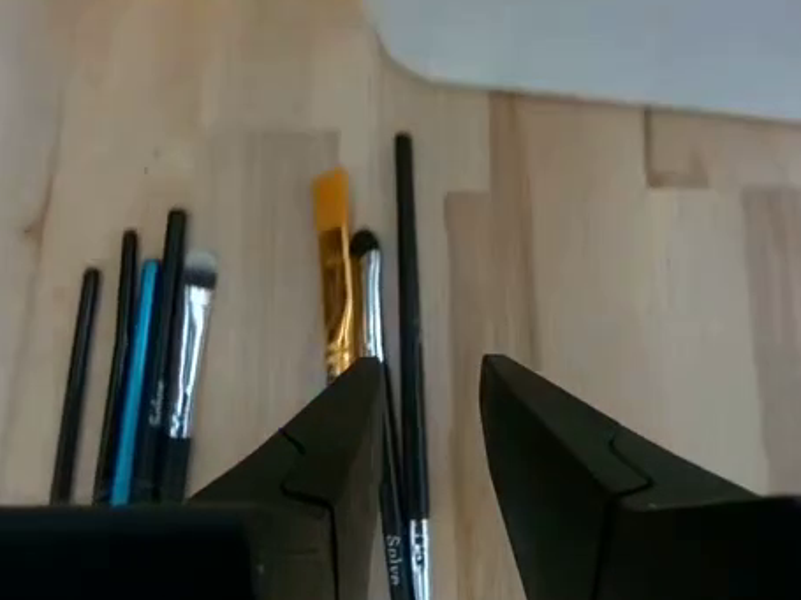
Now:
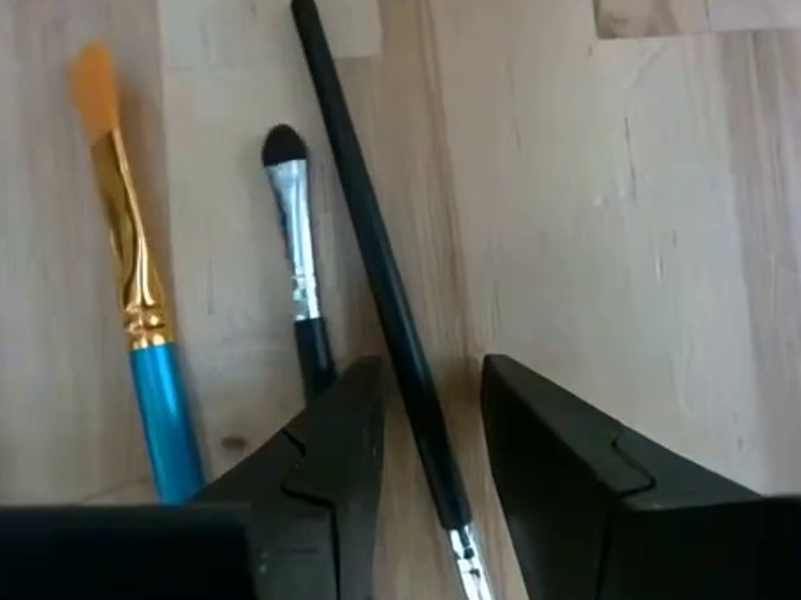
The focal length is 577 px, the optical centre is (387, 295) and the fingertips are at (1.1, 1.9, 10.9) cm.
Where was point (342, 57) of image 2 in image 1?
[456, 189]
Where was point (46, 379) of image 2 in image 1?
[244, 393]
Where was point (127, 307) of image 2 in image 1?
[330, 344]
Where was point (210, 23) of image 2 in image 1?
[374, 162]
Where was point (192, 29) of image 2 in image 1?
[361, 165]
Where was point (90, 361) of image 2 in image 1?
[288, 378]
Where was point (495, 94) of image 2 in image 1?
[569, 223]
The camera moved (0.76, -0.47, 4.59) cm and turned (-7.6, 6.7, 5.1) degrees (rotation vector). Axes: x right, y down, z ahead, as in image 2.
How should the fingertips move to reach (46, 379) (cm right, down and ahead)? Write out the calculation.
Same point in image 1: (244, 393)
Lens distortion: small
Corrected for the turn = (244, 393) rotated by (7.6, -6.7, -5.1) degrees = (179, 333)
Disparity in x = 179 - 46 = 133 px
Pixels from centre = 179 - 387 = -208 px
Depth = (focal length * move right - pixels from centre * move ahead) / disparity = (577 * 0.76 - (-208) * 4.59) / 133 = (438.52 - (-954.72)) / 133 = 1393.24 / 133 = 10.5 cm
Right of the camera = (x - centre x) * depth / focal length = (46 - 387) * 10.5 / 577 = -6.2 cm
Down from the camera = (y - centre y) * depth / focal length = (379 - 295) * 10.5 / 577 = 1.5 cm
From the fingertips = (right, down, depth) - fingertips = (-6.2, 1.5, 10.5) - (1.1, 1.9, 10.9) = (-7.3, -0.4, -0.4) cm
Is that point where the fingertips would close? no
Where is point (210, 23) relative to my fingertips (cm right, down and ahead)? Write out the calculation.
Same point in image 1: (374, 162)
Lens distortion: small
Corrected for the turn = (374, 162) rotated by (7.6, -6.7, -5.1) degrees = (288, 81)
Disparity in x = 288 - 210 = 78 px
Pixels from centre = 288 - 387 = -99 px
Depth = (focal length * move right - pixels from centre * move ahead) / disparity = (577 * 0.76 - (-99) * 4.59) / 78 = (438.52 - (-454.41)) / 78 = 892.93 / 78 = 11.4 cm
Right of the camera = (x - centre x) * depth / focal length = (210 - 387) * 11.4 / 577 = -3.5 cm
Down from the camera = (y - centre y) * depth / focal length = (23 - 295) * 11.4 / 577 = -5.4 cm
From the fingertips = (right, down, depth) - fingertips = (-3.5, -5.4, 11.4) - (1.1, 1.9, 10.9) = (-4.6, -7.3, 0.5) cm
Is that point where the fingertips would close? no
